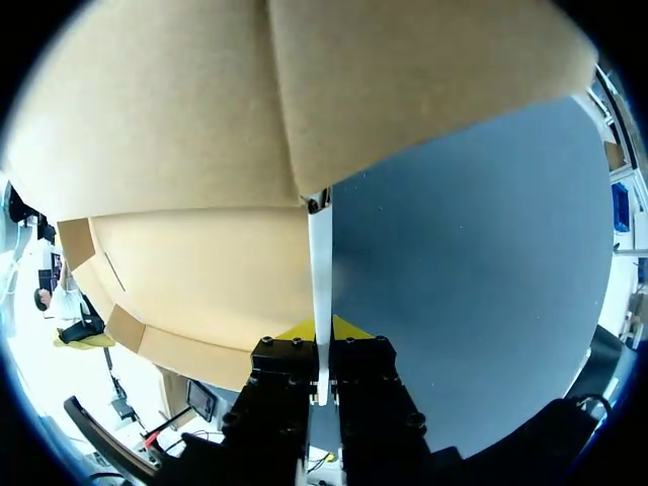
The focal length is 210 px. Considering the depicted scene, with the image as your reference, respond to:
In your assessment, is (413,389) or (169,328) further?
(413,389)

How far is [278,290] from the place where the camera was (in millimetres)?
116

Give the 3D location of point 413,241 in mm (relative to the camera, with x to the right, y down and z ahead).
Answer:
(78, -2, 179)

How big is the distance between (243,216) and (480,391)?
287mm

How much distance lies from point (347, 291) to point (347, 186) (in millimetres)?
97

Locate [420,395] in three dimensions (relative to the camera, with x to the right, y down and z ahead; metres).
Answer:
(0.100, 0.161, 0.168)

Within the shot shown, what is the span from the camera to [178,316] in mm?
135

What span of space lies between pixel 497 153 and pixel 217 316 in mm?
300

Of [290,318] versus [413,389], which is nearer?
[290,318]

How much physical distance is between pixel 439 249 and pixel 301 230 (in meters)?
0.14

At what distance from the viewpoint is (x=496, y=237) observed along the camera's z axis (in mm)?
159

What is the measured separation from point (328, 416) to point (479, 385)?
178 millimetres

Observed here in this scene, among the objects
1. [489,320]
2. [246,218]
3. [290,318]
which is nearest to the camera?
[246,218]

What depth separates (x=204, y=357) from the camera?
0.437 ft

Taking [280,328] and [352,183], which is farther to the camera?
[352,183]

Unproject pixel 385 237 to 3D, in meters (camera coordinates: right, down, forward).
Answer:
(0.052, -0.005, 0.185)

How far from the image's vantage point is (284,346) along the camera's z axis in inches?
2.97

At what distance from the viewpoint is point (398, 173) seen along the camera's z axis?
0.606ft

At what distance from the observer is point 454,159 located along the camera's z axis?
0.17 metres

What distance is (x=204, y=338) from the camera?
14.2cm

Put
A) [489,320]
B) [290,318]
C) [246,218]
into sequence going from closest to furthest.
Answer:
[246,218] < [290,318] < [489,320]

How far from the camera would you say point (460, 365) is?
0.16 m

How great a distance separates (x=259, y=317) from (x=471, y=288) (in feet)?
0.60
